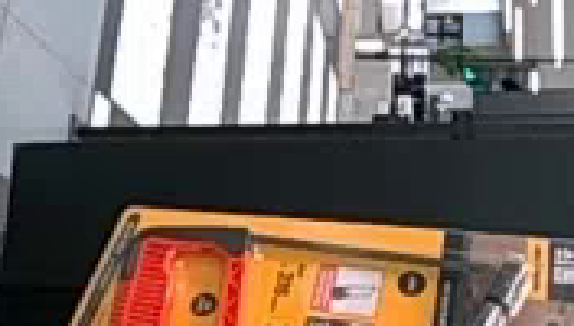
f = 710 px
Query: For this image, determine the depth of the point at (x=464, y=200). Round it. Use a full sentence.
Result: In this image, the depth of the point at (x=464, y=200) is roughly 0.5 m.
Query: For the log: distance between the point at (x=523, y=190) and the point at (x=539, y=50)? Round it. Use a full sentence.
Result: The point at (x=523, y=190) and the point at (x=539, y=50) sit about 5.1 m from each other.
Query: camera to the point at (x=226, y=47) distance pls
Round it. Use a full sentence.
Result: Along the camera's viewing axis, the point at (x=226, y=47) is 3.1 m out.
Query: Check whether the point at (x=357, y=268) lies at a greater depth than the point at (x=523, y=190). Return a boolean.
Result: False
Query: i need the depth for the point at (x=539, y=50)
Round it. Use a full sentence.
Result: Looking through the camera, the point at (x=539, y=50) is about 5.2 m away.
